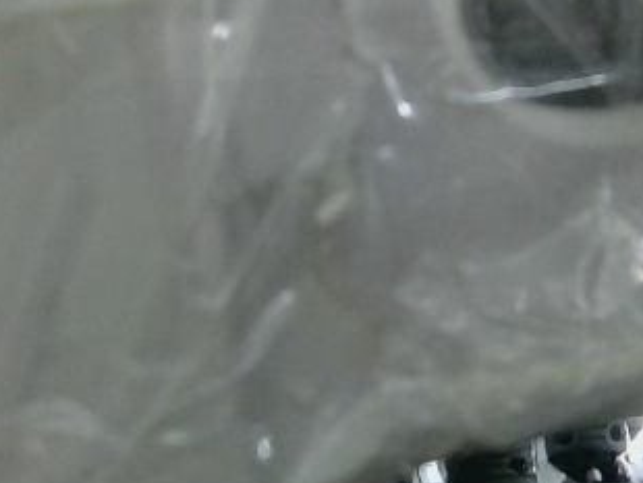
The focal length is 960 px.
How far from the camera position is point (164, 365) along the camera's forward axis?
0.507 ft

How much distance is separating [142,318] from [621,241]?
0.082 meters

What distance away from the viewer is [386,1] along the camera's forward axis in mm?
167

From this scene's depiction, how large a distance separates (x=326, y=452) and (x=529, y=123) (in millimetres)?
66

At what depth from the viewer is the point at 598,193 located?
166mm

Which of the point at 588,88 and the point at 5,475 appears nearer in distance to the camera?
the point at 5,475

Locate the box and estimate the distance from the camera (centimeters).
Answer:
(140, 166), 15.7 centimeters

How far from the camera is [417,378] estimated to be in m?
0.153

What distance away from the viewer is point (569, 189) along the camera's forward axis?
0.543 feet

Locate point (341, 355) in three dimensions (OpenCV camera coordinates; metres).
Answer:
(0.003, 0.018, 0.156)

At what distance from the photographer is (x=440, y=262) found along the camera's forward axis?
15.9 cm

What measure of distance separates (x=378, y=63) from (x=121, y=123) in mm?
44

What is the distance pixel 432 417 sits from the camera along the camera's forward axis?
153mm

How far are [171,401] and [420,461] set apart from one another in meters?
0.041

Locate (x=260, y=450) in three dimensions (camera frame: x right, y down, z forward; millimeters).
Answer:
(-10, 33, 153)

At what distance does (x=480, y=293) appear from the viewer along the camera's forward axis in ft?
0.518
